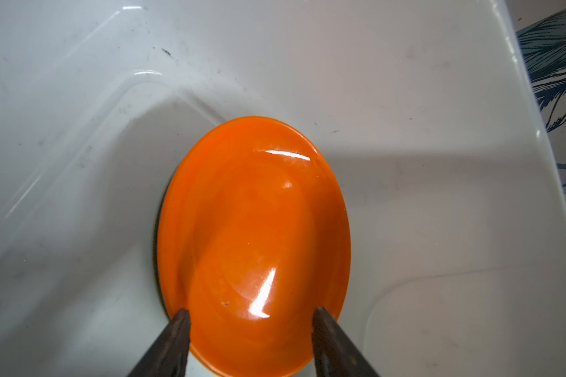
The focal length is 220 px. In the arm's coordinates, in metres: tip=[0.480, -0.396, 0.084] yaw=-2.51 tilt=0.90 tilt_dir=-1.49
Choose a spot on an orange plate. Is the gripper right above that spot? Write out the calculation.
Orange plate: pixel (255, 245)
Where the gripper would land: (213, 304)
Gap right in the picture ≈ 0.028 m
Gap up in the picture ≈ 0.030 m
Picture right, in the arm's axes = (cos(yaw), sin(yaw)) = (cos(-2.51), sin(-2.51)) = (-0.807, -0.590)
Picture up, in the arm's axes = (-sin(yaw), cos(yaw)) = (0.590, -0.807)
Move = gap right * picture right + gap up * picture up = 0.028 * (-0.807, -0.590) + 0.030 * (0.590, -0.807) = (-0.005, -0.041) m
Goal = tip + move = (0.480, -0.396) + (-0.005, -0.041) = (0.475, -0.437) m
Length of the move = sqrt((-0.005)^2 + (-0.041)^2) = 0.041 m
Lined up (within 0.02 m)? 0.041 >= 0.02, so no
